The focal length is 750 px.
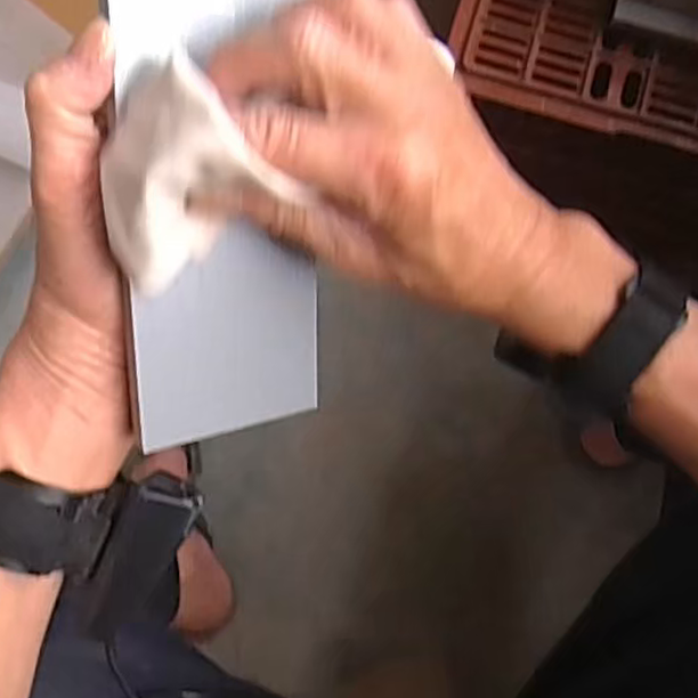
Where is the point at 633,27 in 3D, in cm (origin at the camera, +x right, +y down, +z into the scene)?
(24.3, -27.5, 61.7)

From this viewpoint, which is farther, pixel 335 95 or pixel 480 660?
pixel 480 660

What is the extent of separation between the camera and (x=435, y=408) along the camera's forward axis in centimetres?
83.0

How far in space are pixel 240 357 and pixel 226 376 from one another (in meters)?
0.010

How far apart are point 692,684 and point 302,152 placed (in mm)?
325

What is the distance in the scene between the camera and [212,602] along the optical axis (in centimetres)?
72.6

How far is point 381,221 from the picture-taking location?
10.24 inches

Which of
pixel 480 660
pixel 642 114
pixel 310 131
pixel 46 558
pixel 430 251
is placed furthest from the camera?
pixel 480 660

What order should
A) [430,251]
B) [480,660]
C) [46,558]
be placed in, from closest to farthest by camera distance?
[430,251]
[46,558]
[480,660]

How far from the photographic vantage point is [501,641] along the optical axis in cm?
77.0

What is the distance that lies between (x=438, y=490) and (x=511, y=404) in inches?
4.81

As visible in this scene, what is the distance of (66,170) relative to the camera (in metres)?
0.266

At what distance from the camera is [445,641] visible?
78.0 cm

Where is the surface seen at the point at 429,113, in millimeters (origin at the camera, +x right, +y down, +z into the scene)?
(28, -83, 257)

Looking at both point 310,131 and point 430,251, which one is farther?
point 430,251

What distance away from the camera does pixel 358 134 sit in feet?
0.813

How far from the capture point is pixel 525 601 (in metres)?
0.776

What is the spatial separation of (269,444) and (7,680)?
51.0 cm

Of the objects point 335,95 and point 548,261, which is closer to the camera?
point 335,95

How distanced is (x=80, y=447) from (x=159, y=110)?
0.144 m

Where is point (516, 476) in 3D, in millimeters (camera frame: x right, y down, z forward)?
(179, 133, 806)

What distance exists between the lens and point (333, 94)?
9.89 inches

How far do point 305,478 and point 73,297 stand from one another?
1.839ft
